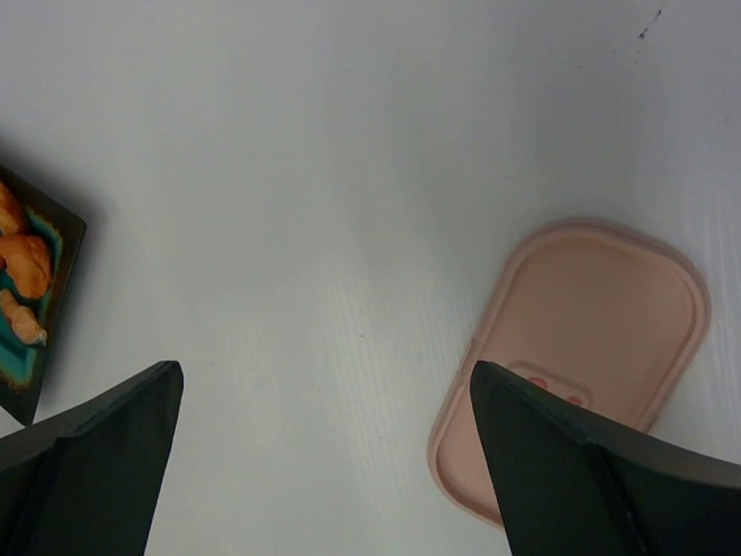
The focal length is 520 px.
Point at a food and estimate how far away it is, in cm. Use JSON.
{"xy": [26, 256], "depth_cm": 39.5}
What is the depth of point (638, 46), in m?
0.246
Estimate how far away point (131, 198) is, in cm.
38.4
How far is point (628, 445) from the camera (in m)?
0.084
